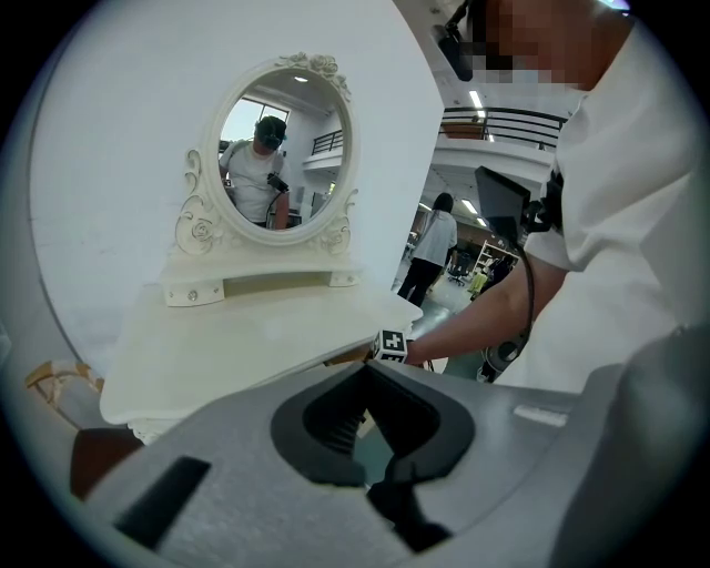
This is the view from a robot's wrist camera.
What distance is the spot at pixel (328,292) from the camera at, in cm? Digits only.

64.7

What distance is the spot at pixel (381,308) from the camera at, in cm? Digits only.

64.9

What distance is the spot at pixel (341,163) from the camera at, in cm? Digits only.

59.2

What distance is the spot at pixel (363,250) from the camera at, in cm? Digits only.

87.8

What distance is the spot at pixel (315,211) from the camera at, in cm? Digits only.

62.3

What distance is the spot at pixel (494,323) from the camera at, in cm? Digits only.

26.6

